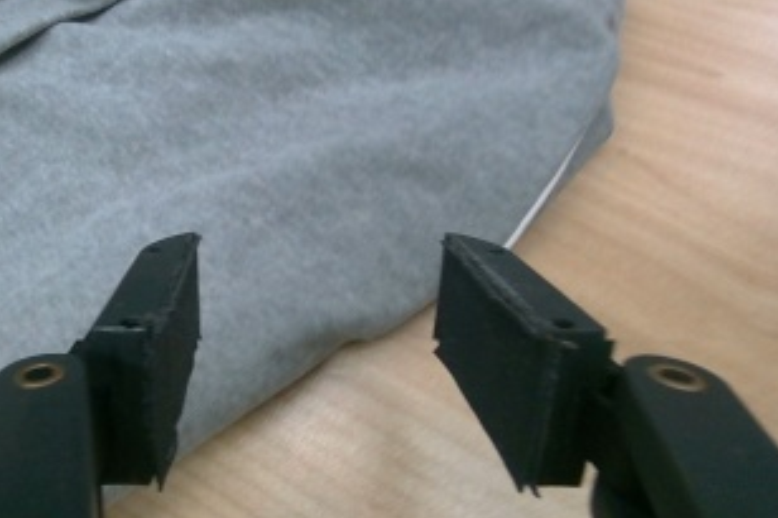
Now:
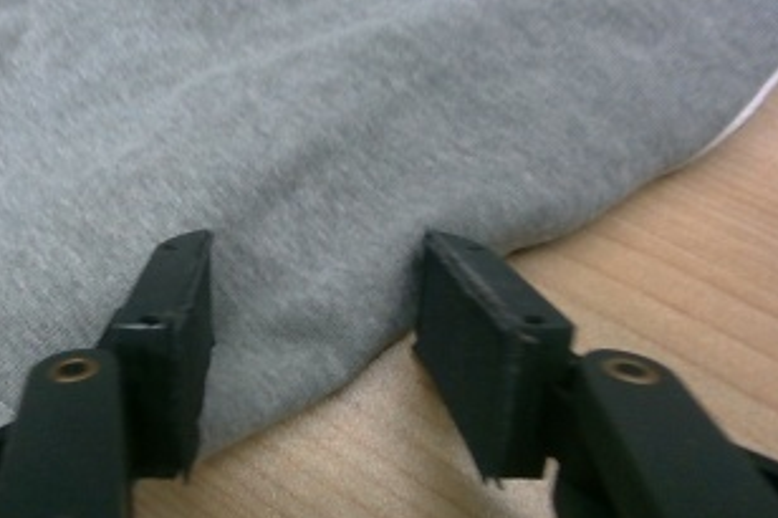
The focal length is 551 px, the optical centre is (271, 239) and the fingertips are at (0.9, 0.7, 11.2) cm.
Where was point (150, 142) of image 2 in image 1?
[64, 267]
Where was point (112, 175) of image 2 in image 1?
[29, 297]
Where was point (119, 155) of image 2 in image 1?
[38, 279]
